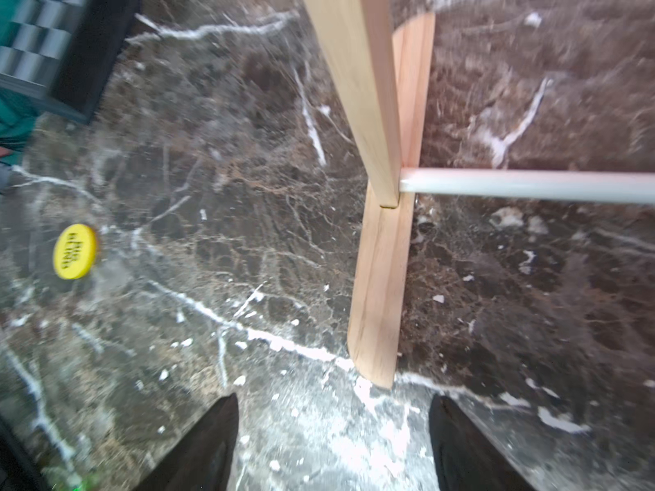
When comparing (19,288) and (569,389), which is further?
(19,288)

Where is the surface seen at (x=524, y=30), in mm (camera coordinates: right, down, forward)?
(126, -128, 177)

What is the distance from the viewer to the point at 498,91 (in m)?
0.17

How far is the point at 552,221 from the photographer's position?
153 millimetres

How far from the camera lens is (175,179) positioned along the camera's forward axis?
0.810ft

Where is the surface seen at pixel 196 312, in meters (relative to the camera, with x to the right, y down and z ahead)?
(-0.102, 0.049, 0.215)

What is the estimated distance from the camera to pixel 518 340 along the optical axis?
148 millimetres

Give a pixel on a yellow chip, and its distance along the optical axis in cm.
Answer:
[73, 250], 26.4 cm

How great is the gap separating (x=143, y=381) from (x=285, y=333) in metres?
0.13

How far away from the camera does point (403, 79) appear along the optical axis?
7.24 inches

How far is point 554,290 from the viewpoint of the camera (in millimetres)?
147

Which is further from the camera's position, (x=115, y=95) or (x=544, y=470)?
(x=115, y=95)

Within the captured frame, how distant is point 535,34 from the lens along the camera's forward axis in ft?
0.57

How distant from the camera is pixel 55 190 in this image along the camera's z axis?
297 mm

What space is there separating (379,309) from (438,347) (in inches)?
1.58

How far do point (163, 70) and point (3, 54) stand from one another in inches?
7.50

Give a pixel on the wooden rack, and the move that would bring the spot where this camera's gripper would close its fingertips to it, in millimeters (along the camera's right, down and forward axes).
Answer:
[380,277], offset (30, -35, 71)

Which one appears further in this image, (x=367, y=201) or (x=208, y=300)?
(x=208, y=300)

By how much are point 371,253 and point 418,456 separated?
11.1 cm
